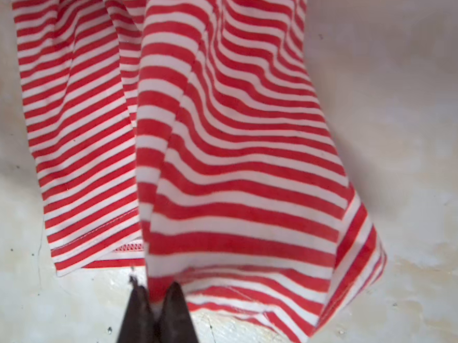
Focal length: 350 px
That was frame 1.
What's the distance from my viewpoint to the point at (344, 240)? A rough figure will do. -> Around 0.22 m.
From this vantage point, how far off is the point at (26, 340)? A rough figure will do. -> I'd say 0.26 m.
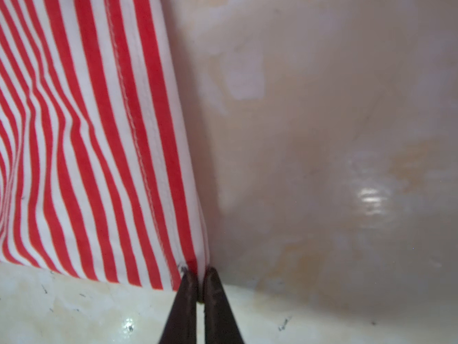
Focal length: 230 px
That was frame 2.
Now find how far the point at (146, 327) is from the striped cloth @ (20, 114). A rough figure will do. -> Estimated: 0.12 m.
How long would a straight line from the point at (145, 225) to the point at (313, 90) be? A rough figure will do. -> Best guess: 0.08 m.
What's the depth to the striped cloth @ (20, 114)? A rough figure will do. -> Depth: 0.09 m.
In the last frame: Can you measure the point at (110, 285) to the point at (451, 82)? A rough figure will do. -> Roughly 0.15 m in a straight line.
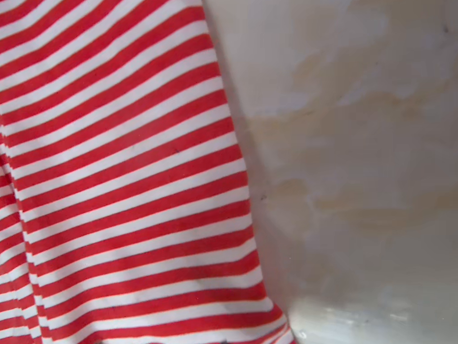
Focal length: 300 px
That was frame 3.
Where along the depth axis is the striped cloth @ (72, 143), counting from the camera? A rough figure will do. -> 0.12 m.
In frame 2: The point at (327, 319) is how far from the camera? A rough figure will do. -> It's about 0.10 m away.
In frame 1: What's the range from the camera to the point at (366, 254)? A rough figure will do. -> Roughly 0.23 m from the viewpoint.
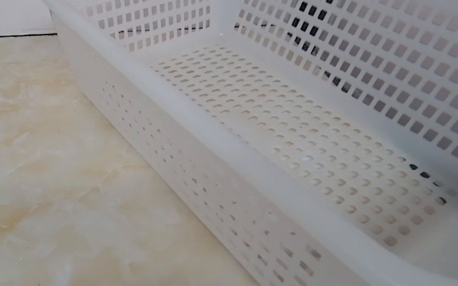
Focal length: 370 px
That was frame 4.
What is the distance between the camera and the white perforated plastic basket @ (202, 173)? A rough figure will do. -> About 0.21 m from the camera.
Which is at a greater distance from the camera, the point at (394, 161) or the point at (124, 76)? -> The point at (394, 161), by depth.
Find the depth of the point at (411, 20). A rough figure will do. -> Roughly 0.35 m from the viewpoint.
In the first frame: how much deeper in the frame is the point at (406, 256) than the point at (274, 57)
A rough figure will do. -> 0.04 m behind.
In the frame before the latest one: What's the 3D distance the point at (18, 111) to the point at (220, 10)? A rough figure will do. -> The distance is about 0.10 m.
